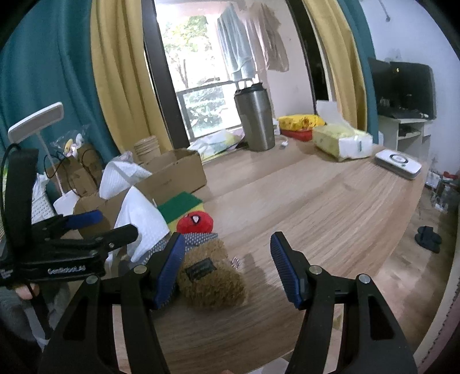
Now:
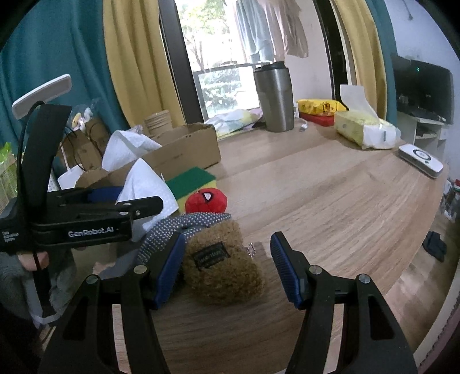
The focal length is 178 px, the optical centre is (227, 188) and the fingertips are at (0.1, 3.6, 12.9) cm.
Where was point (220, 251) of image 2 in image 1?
[208, 265]
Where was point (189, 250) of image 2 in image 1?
[182, 265]
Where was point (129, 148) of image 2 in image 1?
[122, 177]
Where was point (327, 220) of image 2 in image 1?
[304, 232]
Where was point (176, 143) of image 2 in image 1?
[164, 171]
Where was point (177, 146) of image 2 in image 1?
[166, 173]
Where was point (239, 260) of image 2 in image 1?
[224, 272]
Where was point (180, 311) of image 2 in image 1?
[178, 318]
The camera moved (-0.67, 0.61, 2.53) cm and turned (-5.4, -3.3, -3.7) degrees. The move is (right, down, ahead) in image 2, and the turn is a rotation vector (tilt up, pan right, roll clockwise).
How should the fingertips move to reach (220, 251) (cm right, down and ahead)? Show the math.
Same point in image 1: (208, 265)
Lens distortion: small
Corrected for the turn = (208, 265) rotated by (5.4, 3.3, 3.7) degrees = (215, 244)
Shift in y = 244 − 251 = -7 px, too small to triangulate
Estimated depth ≈ 11.9 cm
Right of the camera ≈ -0.5 cm
Down from the camera ≈ 4.5 cm
Offset = (right, down, depth) − fingertips = (-0.5, 4.5, 11.9) − (0.1, 3.6, 12.9) = (-0.6, 0.9, -1.0) cm
Is that point where the fingertips would close? yes
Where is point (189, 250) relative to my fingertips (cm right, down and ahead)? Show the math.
Same point in image 1: (182, 265)
Lens distortion: small
Corrected for the turn = (182, 265) rotated by (5.4, 3.3, 3.7) degrees = (190, 242)
Shift in y = 242 − 250 = -8 px, too small to triangulate
Estimated depth ≈ 12.6 cm
Right of the camera ≈ -2.9 cm
Down from the camera ≈ 4.7 cm
Offset = (right, down, depth) − fingertips = (-2.9, 4.7, 12.6) − (0.1, 3.6, 12.9) = (-3.0, 1.1, -0.3) cm
Is that point where the fingertips would close? maybe
